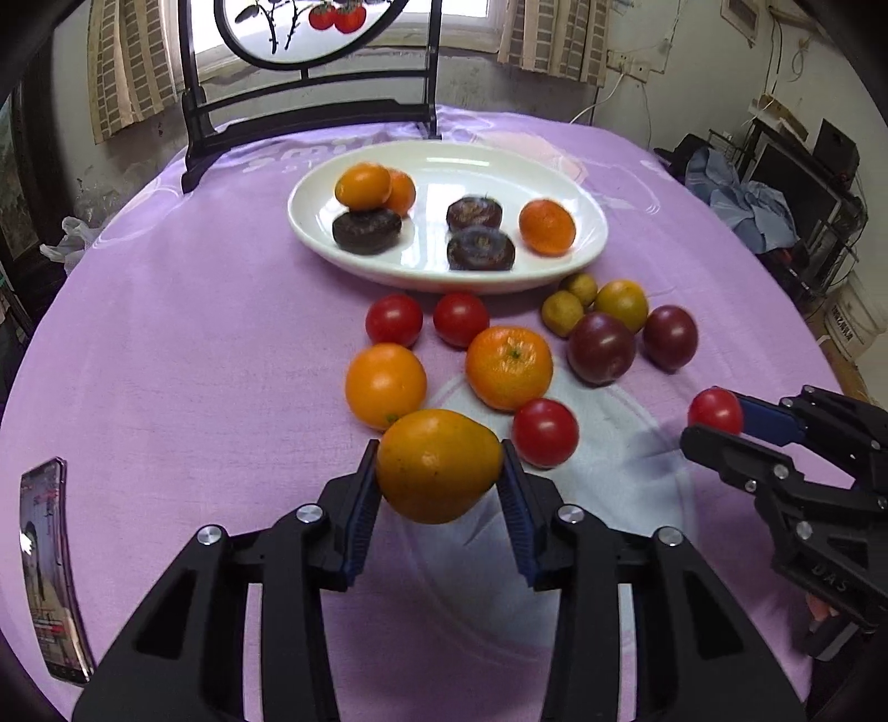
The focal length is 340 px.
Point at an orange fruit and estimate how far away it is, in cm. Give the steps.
Pixel: (506, 359)
Edge pixels: (465, 369), (553, 369)
Apparent size = 553 − 465 = 88 px
True size ≈ 4.2 cm
Depth = focal length × true size / apparent size = 340 × 4.2 / 88 = 16.2 cm
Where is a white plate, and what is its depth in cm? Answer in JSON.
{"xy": [445, 171], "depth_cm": 31.1}
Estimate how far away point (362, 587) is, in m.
0.12
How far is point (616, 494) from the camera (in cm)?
14.4
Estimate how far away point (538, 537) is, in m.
0.07
